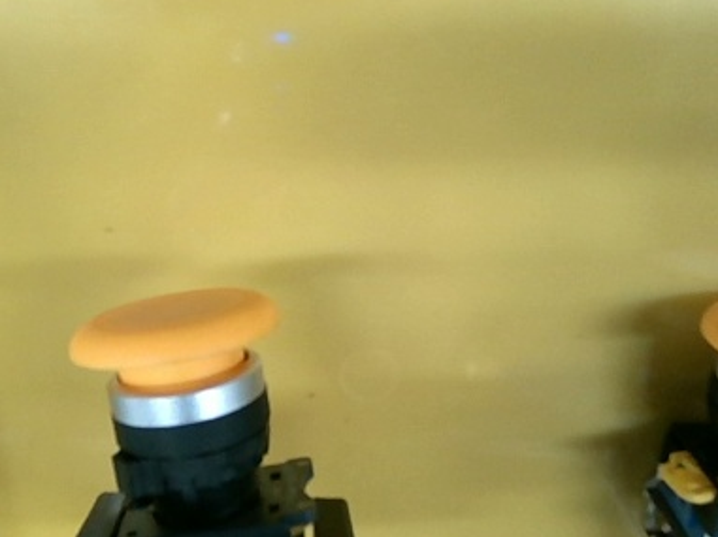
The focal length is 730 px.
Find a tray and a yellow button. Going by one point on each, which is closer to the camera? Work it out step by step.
Tray: pixel (458, 100), depth ≈ 16.8 cm
Yellow button: pixel (176, 338), depth ≈ 13.0 cm
Comparison: 13.0 < 16.8
Closer to the camera: yellow button
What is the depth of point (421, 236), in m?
0.179
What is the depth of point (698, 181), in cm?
17.2
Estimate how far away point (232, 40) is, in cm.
16.4
